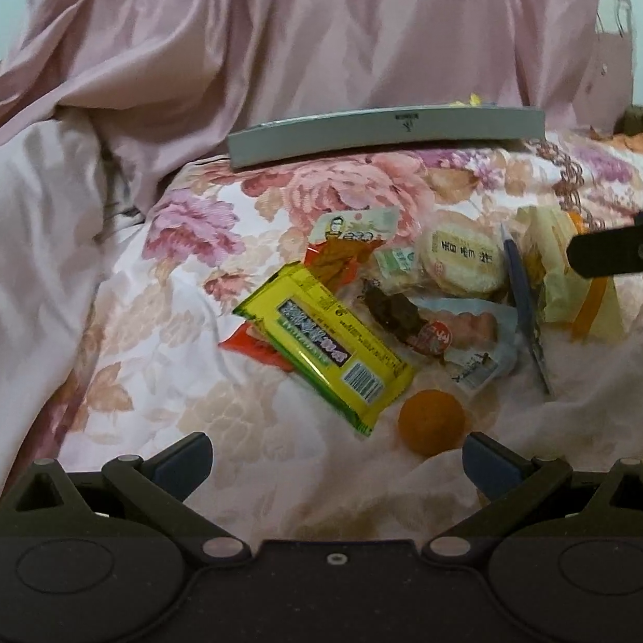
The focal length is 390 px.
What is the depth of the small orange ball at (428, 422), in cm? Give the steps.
True size: about 4.1 cm
Edge pixels: (396, 433), (466, 411)
Apparent size = sqrt((466 - 396)^2 + (433 - 411)^2) = 73 px
Depth = focal length * true size / apparent size = 390 * 4.1 / 73 = 21.9 cm
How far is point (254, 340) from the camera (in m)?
0.274
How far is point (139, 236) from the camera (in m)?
0.366
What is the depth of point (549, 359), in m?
0.241
